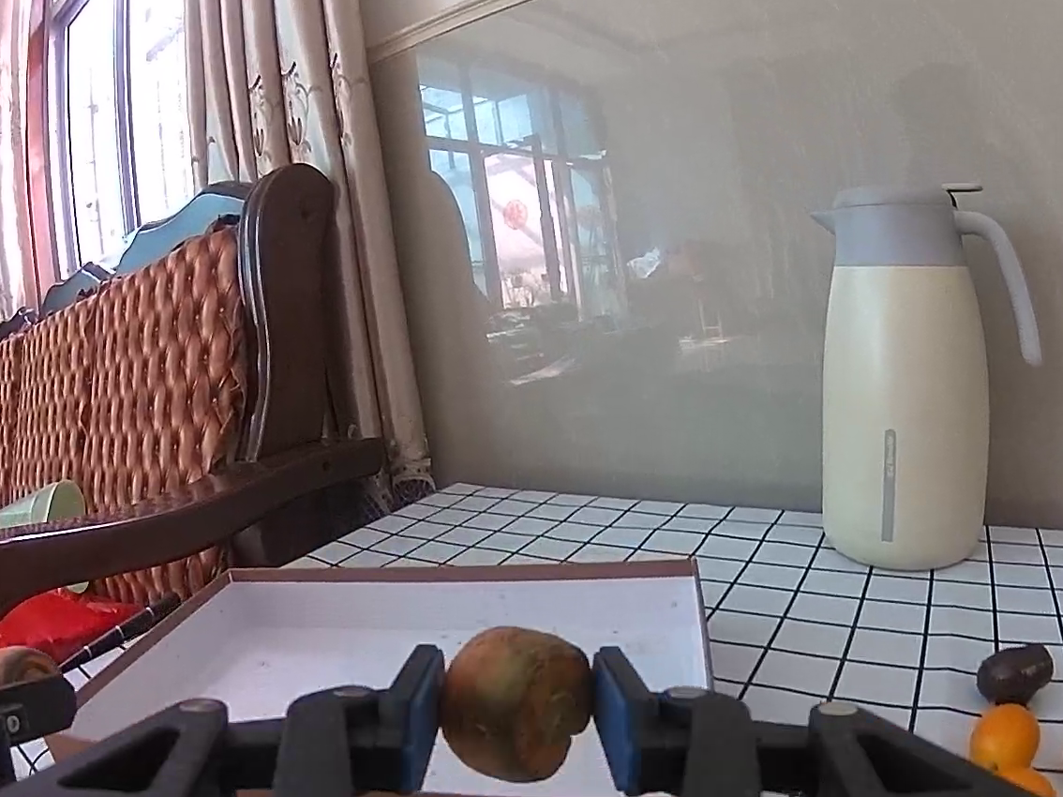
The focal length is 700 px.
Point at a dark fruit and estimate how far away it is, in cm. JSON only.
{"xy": [517, 691], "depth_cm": 11.7}
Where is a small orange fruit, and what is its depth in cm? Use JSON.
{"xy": [1007, 734], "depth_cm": 22.8}
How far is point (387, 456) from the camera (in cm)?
81.5
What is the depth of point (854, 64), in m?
0.458
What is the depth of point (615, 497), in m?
0.676
